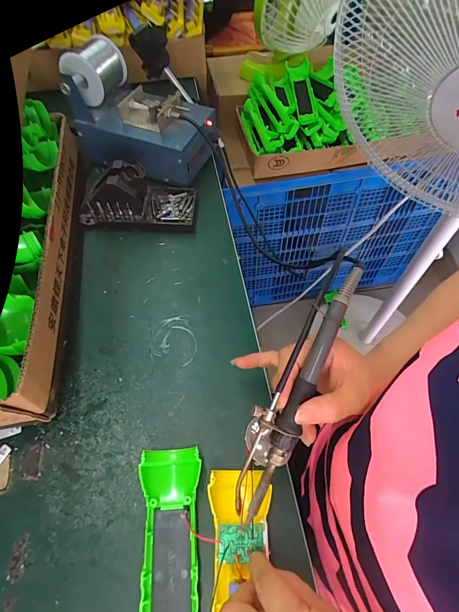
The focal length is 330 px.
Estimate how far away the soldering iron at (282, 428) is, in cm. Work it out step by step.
Edge pixels: (357, 262), (235, 508)
True span parallel to the image plane ~ 20.4 cm
Apparent span = sqrt((357 - 235)**2 + (508 - 262)**2) = 275 px
Distance from the camera = focal length * true span / apparent span = 330 * 20.4 / 275 = 24.5 cm
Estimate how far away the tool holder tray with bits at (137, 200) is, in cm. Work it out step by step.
Edge pixels: (84, 192), (195, 199)
True span parallel to the image plane ~ 15.1 cm
Apparent span = sqrt((195 - 84)**2 + (199 - 192)**2) = 111 px
Distance from the camera = focal length * true span / apparent span = 330 * 15.1 / 111 = 44.9 cm
